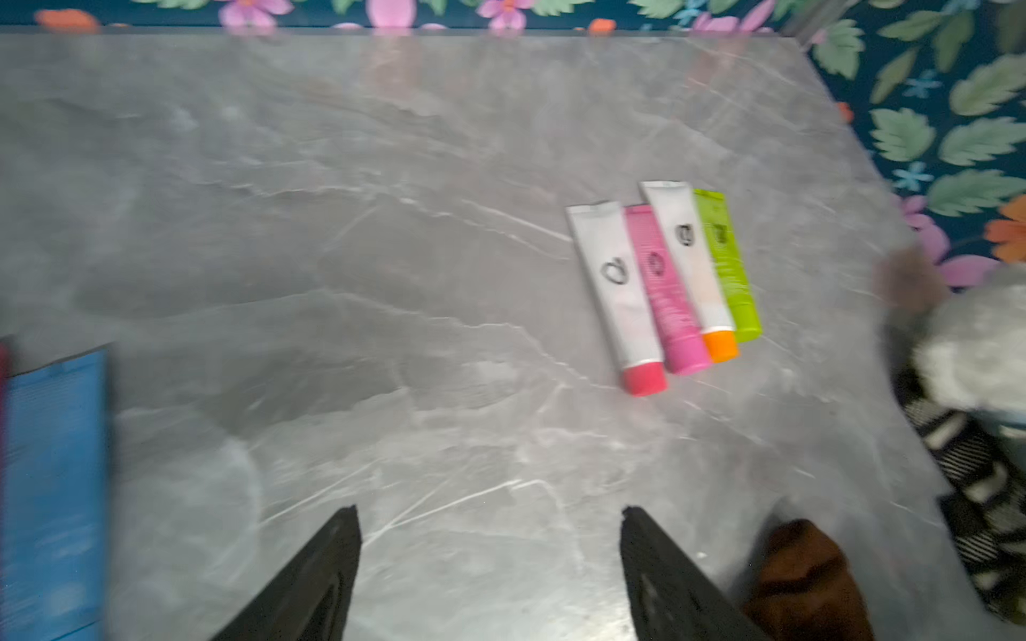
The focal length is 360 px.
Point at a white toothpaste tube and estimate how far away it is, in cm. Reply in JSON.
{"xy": [596, 221], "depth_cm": 31.5}
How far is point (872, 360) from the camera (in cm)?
35.5
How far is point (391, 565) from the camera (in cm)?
21.1
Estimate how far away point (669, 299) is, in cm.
29.2
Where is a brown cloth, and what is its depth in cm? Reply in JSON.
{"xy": [807, 604], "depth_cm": 23.9}
